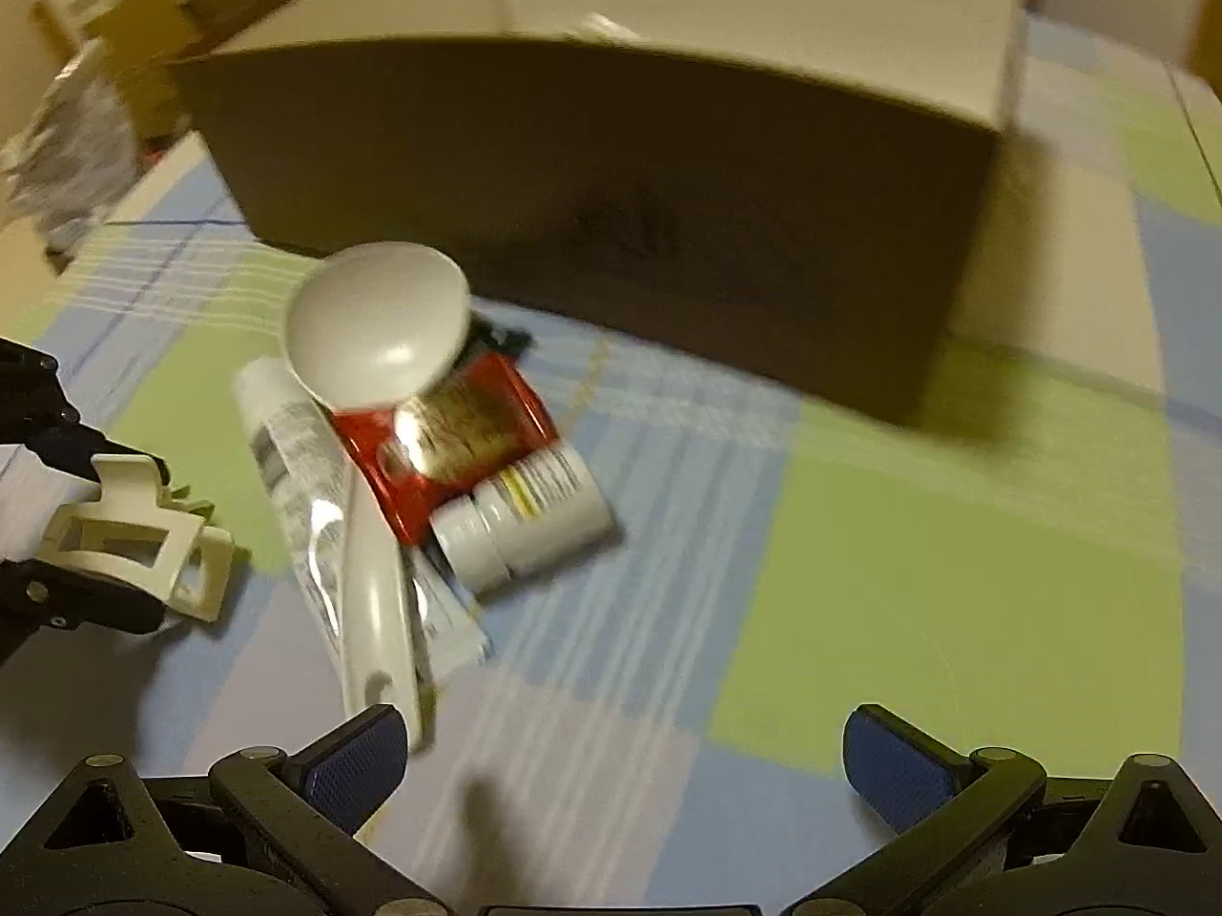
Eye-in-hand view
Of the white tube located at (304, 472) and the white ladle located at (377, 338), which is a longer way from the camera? The white ladle.
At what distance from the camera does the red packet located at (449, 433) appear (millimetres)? Around 207 mm.
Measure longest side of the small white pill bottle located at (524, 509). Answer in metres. Around 0.046 m.
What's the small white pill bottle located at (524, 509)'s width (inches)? Around 1.2 in.
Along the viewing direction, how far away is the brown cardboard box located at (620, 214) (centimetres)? Around 20.3 cm.
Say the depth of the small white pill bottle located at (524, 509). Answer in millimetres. Around 191 mm.
